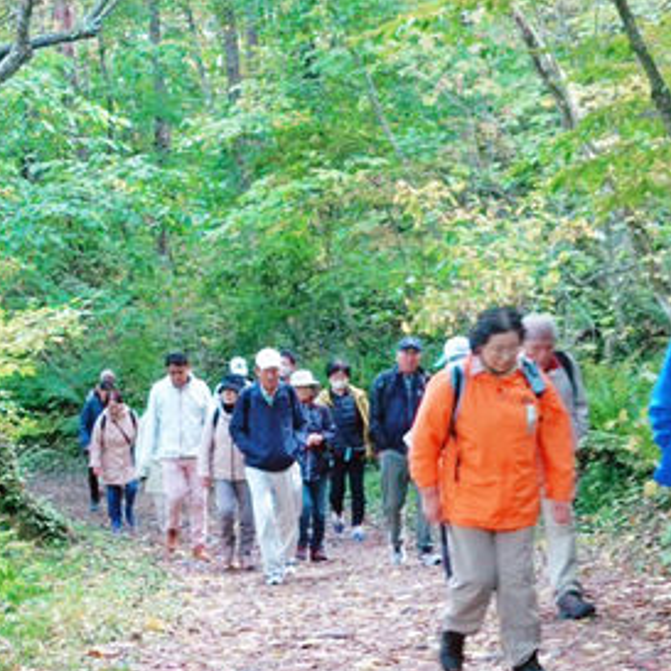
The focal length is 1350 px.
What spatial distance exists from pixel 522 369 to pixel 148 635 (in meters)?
3.84

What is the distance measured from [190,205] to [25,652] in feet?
48.6

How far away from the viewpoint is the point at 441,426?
272 inches

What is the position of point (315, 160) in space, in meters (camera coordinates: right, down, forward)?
(-0.32, -2.84, 21.98)

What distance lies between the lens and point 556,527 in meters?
8.46

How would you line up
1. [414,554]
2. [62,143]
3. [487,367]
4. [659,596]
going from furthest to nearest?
[62,143], [414,554], [659,596], [487,367]

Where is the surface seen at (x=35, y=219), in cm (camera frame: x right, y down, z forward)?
(-409, -156, 1818)

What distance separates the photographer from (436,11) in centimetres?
833

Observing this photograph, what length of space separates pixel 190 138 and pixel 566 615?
14574 millimetres

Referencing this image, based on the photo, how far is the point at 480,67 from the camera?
57.5 ft

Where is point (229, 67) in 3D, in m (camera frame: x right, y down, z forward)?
(-2.11, -5.36, 26.72)

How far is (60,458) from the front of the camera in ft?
77.9

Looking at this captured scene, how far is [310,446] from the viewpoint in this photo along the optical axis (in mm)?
13646

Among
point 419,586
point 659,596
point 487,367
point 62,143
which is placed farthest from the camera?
point 62,143

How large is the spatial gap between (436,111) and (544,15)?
6052mm

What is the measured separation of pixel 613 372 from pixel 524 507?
7530mm

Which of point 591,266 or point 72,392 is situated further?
point 72,392

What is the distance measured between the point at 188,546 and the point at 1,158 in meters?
6.99

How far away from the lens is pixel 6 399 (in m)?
13.4

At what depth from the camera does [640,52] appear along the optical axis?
306 inches

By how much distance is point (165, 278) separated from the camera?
74.5 ft

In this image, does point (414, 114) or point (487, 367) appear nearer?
point (487, 367)
